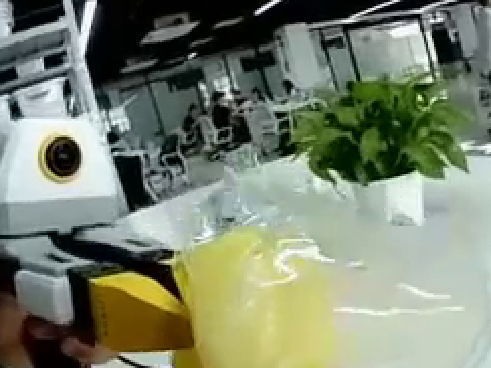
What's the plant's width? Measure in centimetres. Somewhere near 18.9 cm.
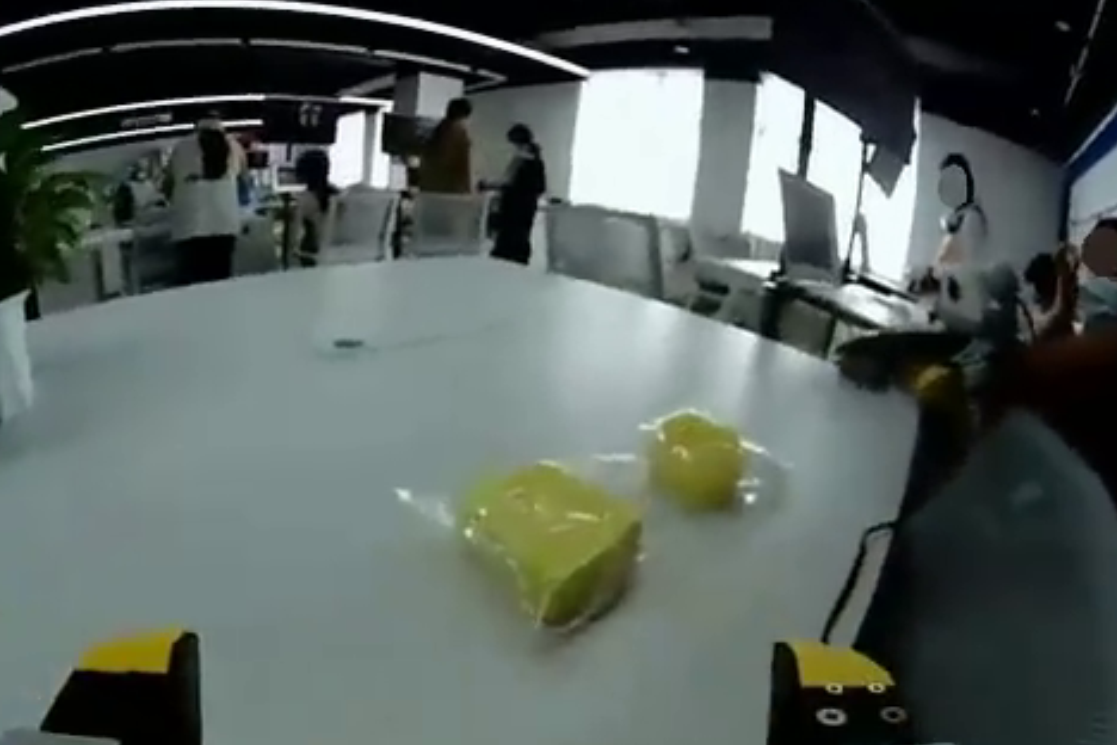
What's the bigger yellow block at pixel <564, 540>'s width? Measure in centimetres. Somewhere near 9.7 cm.
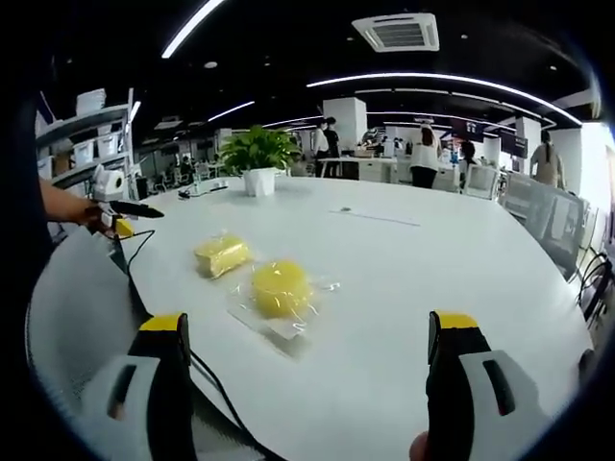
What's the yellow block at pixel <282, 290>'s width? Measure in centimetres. Somewhere near 7.5 cm.
